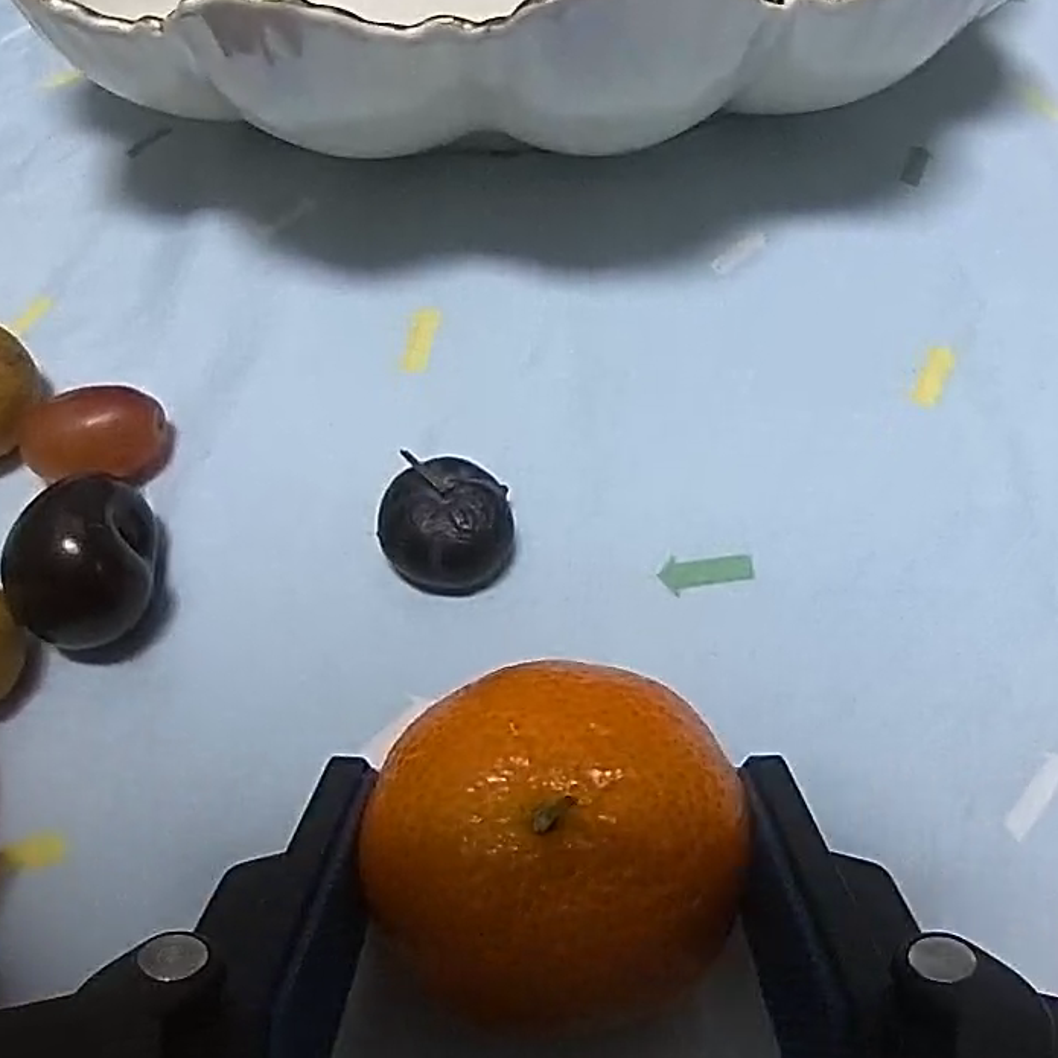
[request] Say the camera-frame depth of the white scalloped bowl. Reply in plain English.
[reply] The distance from the camera to the white scalloped bowl is 144 millimeters.
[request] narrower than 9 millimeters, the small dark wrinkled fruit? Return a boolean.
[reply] false
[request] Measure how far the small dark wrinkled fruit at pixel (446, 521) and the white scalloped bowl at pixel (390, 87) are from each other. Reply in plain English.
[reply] The segment joining the small dark wrinkled fruit and the white scalloped bowl has a length of 74 millimeters.
